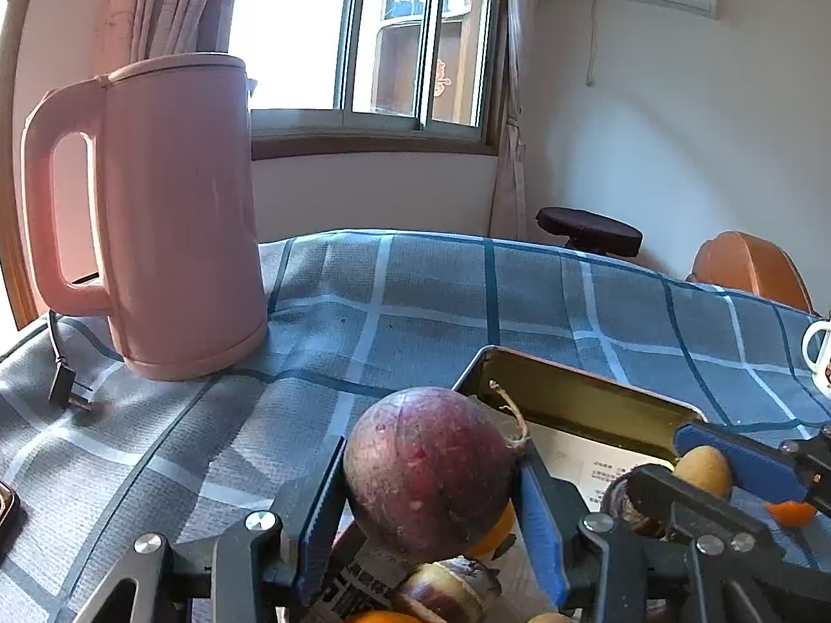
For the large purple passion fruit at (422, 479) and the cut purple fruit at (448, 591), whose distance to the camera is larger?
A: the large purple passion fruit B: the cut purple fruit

B

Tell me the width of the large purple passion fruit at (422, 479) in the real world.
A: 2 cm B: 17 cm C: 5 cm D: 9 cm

C

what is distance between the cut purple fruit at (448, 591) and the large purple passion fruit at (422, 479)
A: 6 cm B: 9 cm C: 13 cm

A

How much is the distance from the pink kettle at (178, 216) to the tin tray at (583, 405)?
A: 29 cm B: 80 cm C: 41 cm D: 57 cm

A

